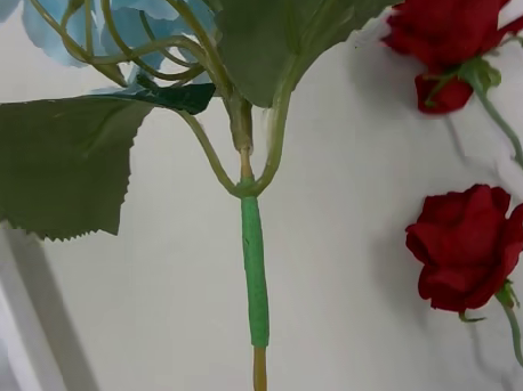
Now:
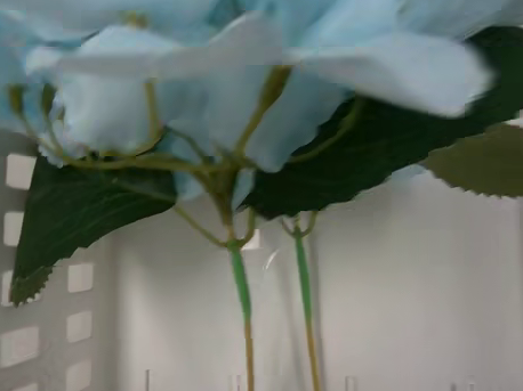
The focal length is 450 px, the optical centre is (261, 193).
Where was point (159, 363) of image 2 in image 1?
out of view
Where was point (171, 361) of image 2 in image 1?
out of view
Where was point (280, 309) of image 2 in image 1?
out of view
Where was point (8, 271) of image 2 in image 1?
out of view
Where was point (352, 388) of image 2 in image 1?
out of view
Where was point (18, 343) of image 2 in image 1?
out of view
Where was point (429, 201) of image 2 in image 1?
out of view
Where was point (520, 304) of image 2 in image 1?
out of view
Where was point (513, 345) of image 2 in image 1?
out of view
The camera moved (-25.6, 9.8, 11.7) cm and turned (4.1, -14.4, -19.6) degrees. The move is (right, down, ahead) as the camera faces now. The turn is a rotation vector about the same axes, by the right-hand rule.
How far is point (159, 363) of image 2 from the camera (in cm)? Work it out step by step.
In image 1: out of view, so can't triangulate
Depth by eye ≈ 24.3 cm
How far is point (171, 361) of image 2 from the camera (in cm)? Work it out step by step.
In image 1: out of view, so can't triangulate
Depth by eye ≈ 24.2 cm
